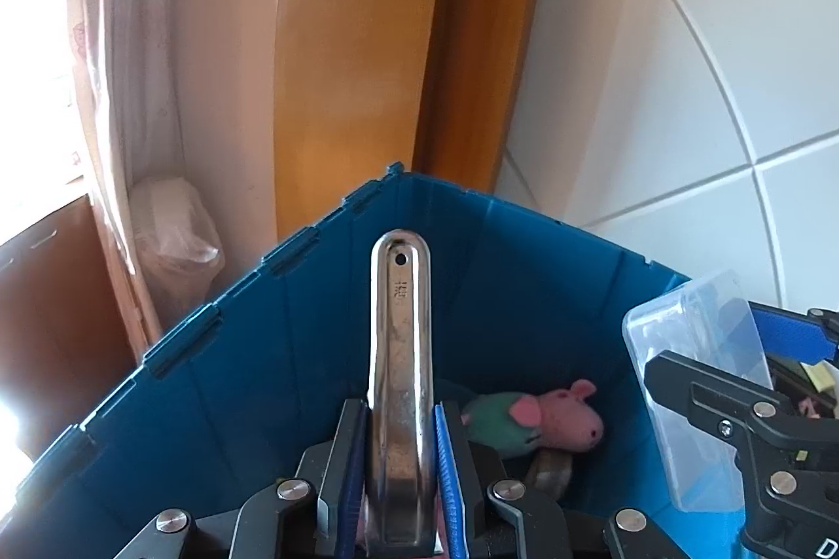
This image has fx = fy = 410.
Q1. When the blue crate at (218, 414) is moved to the metal clip at (400, 470), does it go right or left in the photo?
A1. Right.

Q2. Camera-relative depth: does the metal clip at (400, 470) move closer or farther to get to the blue crate at (218, 414)?
A2. Farther.

Q3. Does the width of the metal clip at (400, 470) exceed 0.3 inches? True or false?
A3. True.

